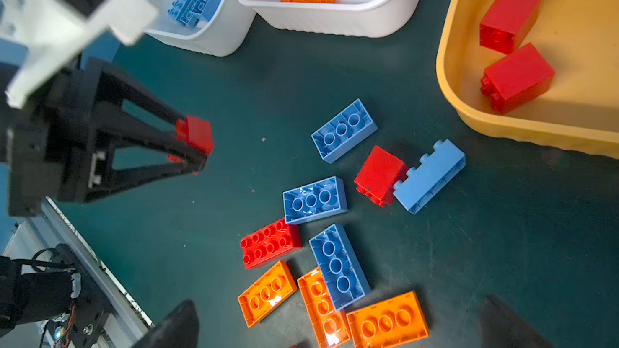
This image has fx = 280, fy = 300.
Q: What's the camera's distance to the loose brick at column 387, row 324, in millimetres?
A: Close to 244 mm.
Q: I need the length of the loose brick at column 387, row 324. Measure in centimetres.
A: Somewhere around 6.6 cm.
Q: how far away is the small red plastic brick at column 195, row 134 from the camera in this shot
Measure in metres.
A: That's 0.219 m.
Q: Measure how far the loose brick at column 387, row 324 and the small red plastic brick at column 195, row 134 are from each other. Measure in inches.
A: It comes to 8.6 in.
